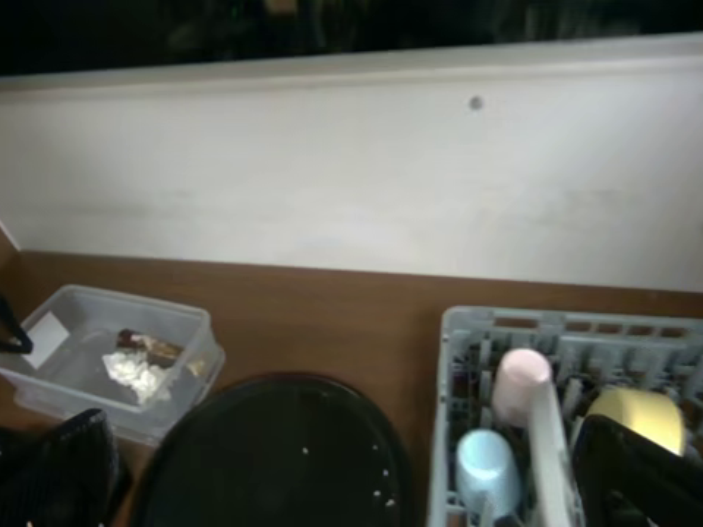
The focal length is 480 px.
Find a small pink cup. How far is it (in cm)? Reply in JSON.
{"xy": [525, 371], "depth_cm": 58.3}
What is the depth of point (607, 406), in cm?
53.9
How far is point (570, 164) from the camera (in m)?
0.698
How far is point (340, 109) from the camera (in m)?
0.723
